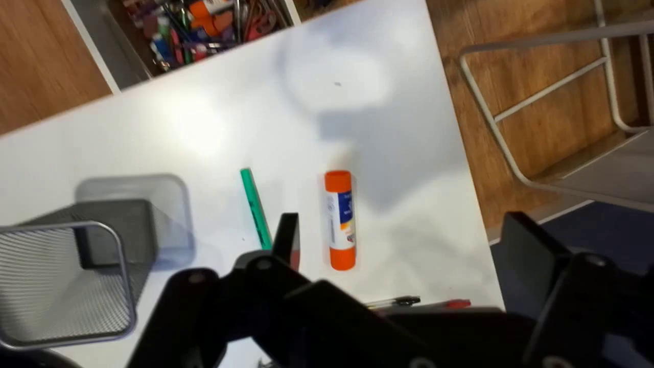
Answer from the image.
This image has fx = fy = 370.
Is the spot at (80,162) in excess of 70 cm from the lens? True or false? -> false
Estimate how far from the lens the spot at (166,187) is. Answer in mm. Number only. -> 375
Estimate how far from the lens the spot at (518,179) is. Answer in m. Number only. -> 1.193
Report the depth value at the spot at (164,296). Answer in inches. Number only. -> 4.0
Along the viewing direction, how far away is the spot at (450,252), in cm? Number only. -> 43.2
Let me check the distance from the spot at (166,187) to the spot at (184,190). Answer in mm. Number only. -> 17
